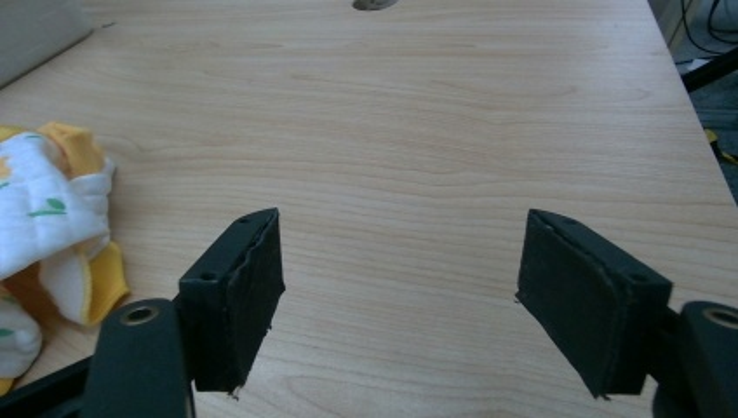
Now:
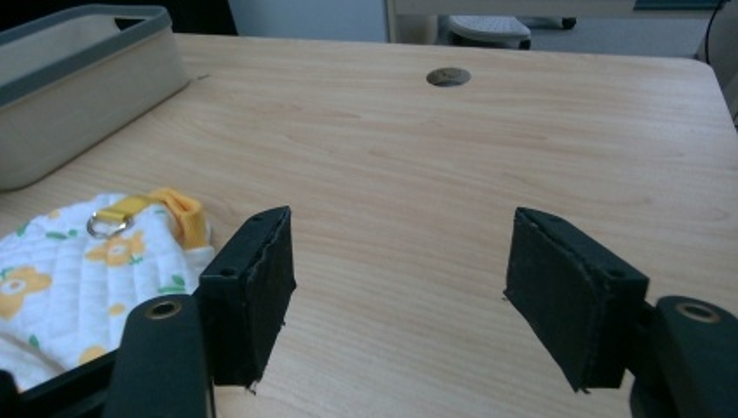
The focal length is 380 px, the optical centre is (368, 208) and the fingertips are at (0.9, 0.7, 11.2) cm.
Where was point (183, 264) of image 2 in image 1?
[62, 187]
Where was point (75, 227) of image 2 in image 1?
out of view
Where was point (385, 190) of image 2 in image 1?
[309, 109]
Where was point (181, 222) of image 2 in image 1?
[63, 147]
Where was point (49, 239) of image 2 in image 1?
out of view
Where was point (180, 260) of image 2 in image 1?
[57, 183]
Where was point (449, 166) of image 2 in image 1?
[377, 80]
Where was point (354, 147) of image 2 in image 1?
[275, 74]
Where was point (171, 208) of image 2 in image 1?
[52, 136]
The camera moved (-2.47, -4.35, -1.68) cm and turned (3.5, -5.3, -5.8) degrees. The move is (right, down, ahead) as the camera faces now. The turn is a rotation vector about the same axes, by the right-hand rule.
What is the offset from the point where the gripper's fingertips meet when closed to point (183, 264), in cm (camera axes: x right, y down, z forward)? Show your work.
Match in image 1: (62, 187)
Lens distortion: small
Corrected for the turn = (62, 187) rotated by (-3.5, 5.3, 5.8) degrees = (119, 184)
Parallax in y = 184 - 264 = -80 px
Pixels from centre = 184 - 208 = -24 px
Depth = (focal length · move down - pixels from centre · move ahead) / parallax = (380 · (-4.35) - (-24) · (-1.68)) / (-80) = (-1653 - 40.32) / (-80) = -1693.32 / (-80) = 21.2 cm
Right of the camera = (x - centre x) · depth / focal length = (183 - 368) · 21.2 / 380 = -10.3 cm
Down from the camera = (y - centre y) · depth / focal length = (264 - 208) · 21.2 / 380 = 3.1 cm
Offset = (right, down, depth) - fingertips = (-10.3, 3.1, 21.2) - (0.9, 0.7, 11.2) = (-11.2, 2.4, 10.0) cm
Would the fingertips close on that exact spot? no
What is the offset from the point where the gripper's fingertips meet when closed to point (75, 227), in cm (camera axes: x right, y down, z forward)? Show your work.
Match in image 1: out of view, so can't triangulate
Estimated depth ≈ 22.1 cm
Right of the camera ≈ -17.2 cm
Down from the camera ≈ 1.1 cm
Offset = (right, down, depth) - fingertips = (-17.2, 1.1, 22.1) - (0.9, 0.7, 11.2) = (-18.1, 0.4, 10.9) cm
Would the fingertips close on that exact spot? no
